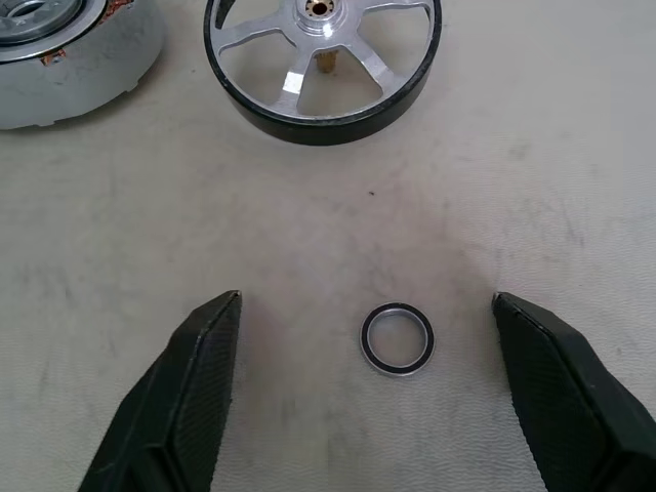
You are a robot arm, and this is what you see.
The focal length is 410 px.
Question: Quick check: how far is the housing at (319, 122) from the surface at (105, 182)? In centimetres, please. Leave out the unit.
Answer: 7.3

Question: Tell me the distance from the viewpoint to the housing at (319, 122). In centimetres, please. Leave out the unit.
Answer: 11.9

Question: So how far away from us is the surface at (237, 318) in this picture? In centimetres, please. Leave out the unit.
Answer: 9.7

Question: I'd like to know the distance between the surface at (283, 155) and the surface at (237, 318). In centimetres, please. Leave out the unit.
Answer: 5.8

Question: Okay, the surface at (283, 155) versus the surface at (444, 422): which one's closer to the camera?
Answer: surface at (444, 422)

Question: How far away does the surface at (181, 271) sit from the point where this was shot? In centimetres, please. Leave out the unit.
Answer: 11.6

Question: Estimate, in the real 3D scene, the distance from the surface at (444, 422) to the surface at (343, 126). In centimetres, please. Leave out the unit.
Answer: 8.5

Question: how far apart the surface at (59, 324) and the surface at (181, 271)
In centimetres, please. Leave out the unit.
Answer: 3.7

